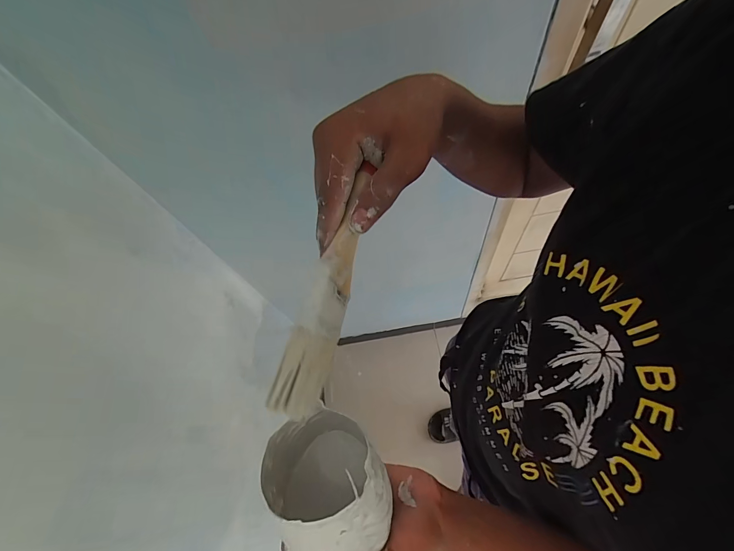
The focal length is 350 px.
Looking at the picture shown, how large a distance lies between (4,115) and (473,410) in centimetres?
59.9

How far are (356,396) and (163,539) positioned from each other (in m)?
1.032

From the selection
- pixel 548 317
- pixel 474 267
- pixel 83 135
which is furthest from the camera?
pixel 474 267

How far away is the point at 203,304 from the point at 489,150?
58.8 centimetres

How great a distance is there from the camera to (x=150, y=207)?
57.0 centimetres

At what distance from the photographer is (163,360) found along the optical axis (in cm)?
56.9

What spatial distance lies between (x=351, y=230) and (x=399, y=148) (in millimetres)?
62

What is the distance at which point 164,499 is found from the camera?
1.654 feet

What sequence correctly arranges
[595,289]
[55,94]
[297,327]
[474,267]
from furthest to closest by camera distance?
[474,267], [55,94], [595,289], [297,327]

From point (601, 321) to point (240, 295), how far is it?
2.561 feet

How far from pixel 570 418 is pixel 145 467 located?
0.544 metres

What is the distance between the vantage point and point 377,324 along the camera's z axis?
1363 mm

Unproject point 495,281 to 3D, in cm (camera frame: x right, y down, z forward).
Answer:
(50.1, 2.4, 136.4)

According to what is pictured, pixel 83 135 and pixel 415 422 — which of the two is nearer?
pixel 83 135

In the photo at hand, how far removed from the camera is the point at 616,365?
22.0 cm

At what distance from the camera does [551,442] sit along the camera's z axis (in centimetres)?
27.6

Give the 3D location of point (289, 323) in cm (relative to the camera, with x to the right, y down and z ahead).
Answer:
(-23.6, 14.6, 106.1)

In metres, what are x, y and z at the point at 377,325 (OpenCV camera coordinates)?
(0.039, 0.194, 1.369)

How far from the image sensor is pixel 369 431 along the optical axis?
4.779 feet

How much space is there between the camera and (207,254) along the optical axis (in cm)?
72.7

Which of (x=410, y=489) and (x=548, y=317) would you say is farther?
(x=410, y=489)

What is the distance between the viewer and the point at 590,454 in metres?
0.227

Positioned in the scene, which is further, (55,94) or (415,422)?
(415,422)
